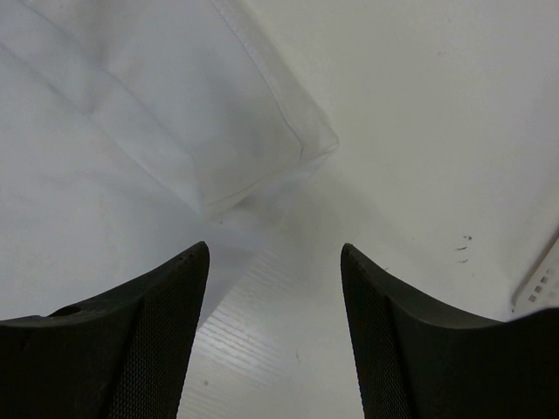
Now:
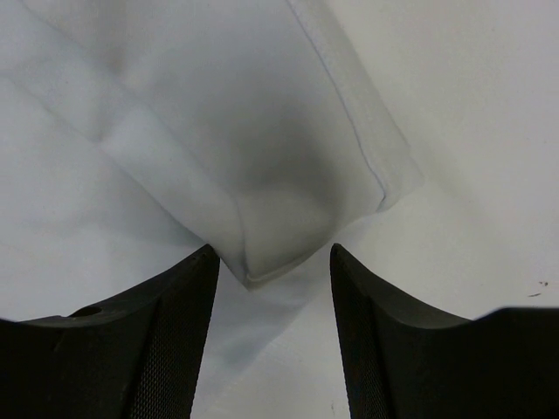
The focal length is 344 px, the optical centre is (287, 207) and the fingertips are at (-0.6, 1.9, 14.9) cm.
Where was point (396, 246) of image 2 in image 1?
[331, 200]
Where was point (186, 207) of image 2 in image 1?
[159, 164]
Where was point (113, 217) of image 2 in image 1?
[100, 174]
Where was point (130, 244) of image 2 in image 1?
[115, 197]
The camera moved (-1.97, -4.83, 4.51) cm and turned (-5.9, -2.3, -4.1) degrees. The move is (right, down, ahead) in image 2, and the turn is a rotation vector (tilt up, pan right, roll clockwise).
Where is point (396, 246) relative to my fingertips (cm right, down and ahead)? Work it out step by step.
Match in image 1: (331, 200)
Lens distortion: small
Without the rotation = (331, 200) rotated by (5.9, 2.3, 4.1) degrees = (347, 168)
Shift in y = 168 - 246 = -78 px
Pixels from centre = 168 - 207 = -39 px
Depth = (focal length * move down - pixels from centre * move ahead) / shift = (344 * (-4.83) - (-39) * 4.51) / (-78) = (-1661.52 - (-175.89)) / (-78) = -1485.63 / (-78) = 19.0 cm
Right of the camera = (x - centre x) * depth / focal length = (396 - 287) * 19.0 / 344 = 6.0 cm
Down from the camera = (y - centre y) * depth / focal length = (246 - 207) * 19.0 / 344 = 2.2 cm
From the fingertips = (right, down, depth) - fingertips = (6.0, 2.2, 19.0) - (-0.6, 1.9, 14.9) = (6.6, 0.3, 4.1) cm
Between the fingers? no
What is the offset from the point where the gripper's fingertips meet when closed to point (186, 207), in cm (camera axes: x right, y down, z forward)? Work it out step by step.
Match in image 1: (159, 164)
Lens distortion: small
Without the rotation = (159, 164) rotated by (5.9, 2.3, 4.1) degrees = (177, 120)
Shift in y = 120 - 207 = -87 px
Pixels from centre = 120 - 207 = -87 px
Depth = (focal length * move down - pixels from centre * move ahead) / shift = (344 * (-4.83) - (-87) * 4.51) / (-87) = (-1661.52 - (-392.37)) / (-87) = -1269.15 / (-87) = 14.6 cm
Right of the camera = (x - centre x) * depth / focal length = (186 - 287) * 14.6 / 344 = -4.3 cm
Down from the camera = (y - centre y) * depth / focal length = (207 - 207) * 14.6 / 344 = 0.0 cm
From the fingertips = (right, down, depth) - fingertips = (-4.3, 0.0, 14.6) - (-0.6, 1.9, 14.9) = (-3.7, -1.9, -0.3) cm
Between the fingers? maybe
